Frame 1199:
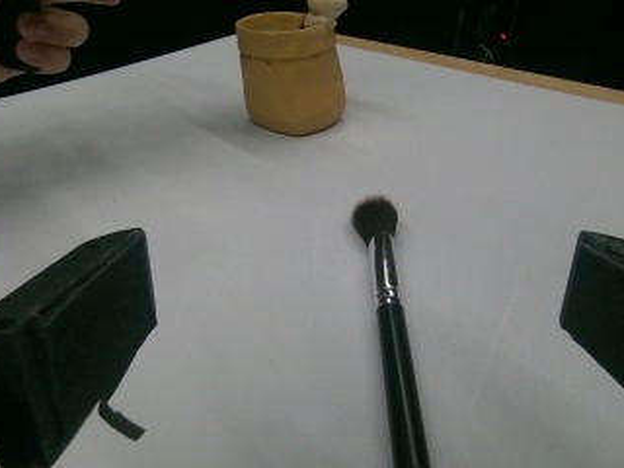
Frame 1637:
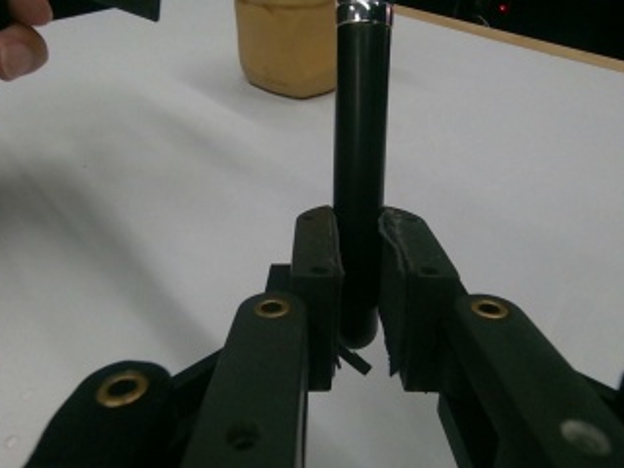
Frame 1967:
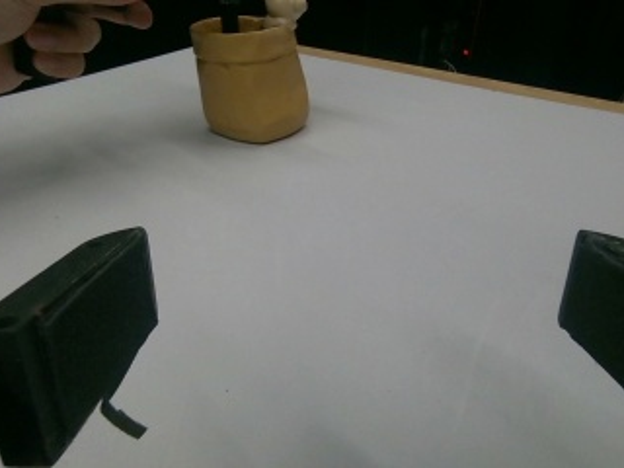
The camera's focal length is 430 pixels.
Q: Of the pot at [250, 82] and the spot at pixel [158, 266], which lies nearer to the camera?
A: the spot at pixel [158, 266]
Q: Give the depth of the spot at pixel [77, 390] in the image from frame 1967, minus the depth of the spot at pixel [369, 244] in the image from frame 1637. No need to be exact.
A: -28 mm
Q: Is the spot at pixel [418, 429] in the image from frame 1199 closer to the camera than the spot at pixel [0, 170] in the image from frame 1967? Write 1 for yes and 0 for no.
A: 1
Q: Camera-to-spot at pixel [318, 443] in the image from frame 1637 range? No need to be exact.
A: 126 mm
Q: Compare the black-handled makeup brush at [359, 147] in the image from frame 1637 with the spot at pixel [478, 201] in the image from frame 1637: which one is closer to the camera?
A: the black-handled makeup brush at [359, 147] in the image from frame 1637
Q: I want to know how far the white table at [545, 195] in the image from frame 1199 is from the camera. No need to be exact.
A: 255 mm
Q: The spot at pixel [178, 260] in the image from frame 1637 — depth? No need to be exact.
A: 184 mm
